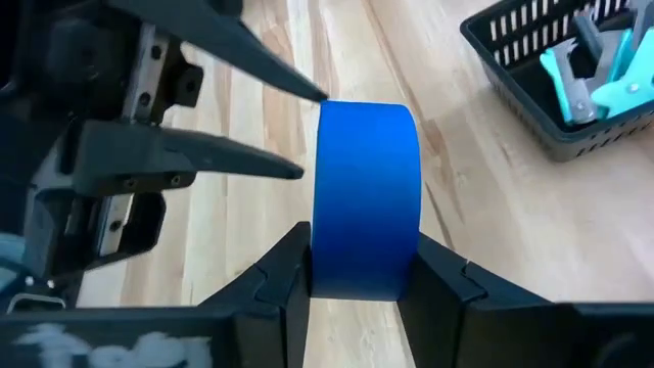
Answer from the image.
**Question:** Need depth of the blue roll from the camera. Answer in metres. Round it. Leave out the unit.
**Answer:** 0.08

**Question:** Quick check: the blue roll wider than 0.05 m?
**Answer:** No

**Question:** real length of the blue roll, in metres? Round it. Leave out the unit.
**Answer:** 0.05

